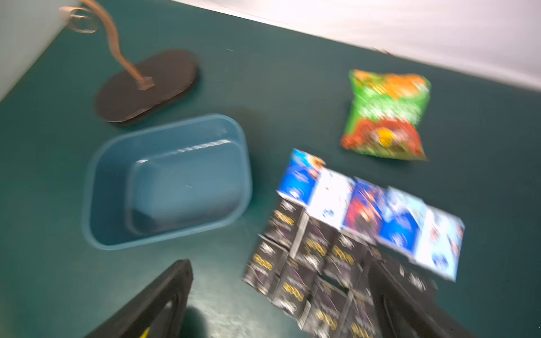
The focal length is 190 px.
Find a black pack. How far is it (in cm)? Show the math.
Location: (265, 263)
Edge pixels: (250, 259), (279, 273)
Span in pixels = √((279 - 250)² + (273 - 259)²) = 32 px
Physical span ≈ 4.7 cm
Depth = focal length · physical span / span in pixels = 190 · 4.7 / 32 = 27.9 cm
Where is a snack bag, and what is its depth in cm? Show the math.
Location: (391, 99)
Edge pixels: (383, 156), (389, 74)
Span in pixels = √((389 - 383)² + (156 - 74)²) = 82 px
Physical span ≈ 14.0 cm
Depth = focal length · physical span / span in pixels = 190 · 14.0 / 82 = 32.4 cm
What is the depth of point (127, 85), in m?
0.411
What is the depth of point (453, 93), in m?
0.375
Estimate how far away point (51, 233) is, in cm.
33.8
